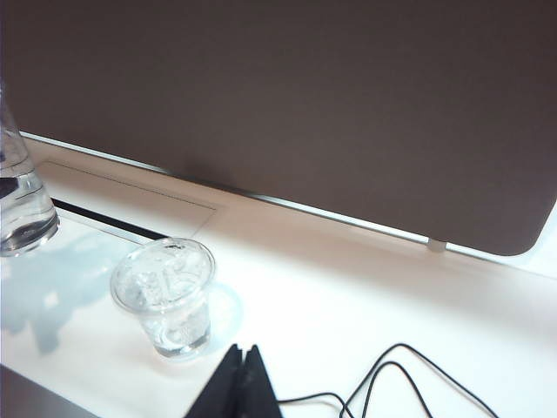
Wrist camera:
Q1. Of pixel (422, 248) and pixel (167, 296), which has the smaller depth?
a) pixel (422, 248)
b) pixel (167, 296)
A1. b

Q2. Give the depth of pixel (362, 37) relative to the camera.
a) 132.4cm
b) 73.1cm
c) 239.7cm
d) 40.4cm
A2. d

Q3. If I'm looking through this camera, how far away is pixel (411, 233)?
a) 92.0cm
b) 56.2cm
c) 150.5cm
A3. b

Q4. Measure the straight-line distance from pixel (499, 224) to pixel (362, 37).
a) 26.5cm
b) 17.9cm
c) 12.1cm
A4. a

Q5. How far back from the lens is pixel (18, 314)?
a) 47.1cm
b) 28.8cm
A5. a

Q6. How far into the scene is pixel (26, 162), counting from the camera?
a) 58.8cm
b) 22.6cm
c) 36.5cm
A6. c

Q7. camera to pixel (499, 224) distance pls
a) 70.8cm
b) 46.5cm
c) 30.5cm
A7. b

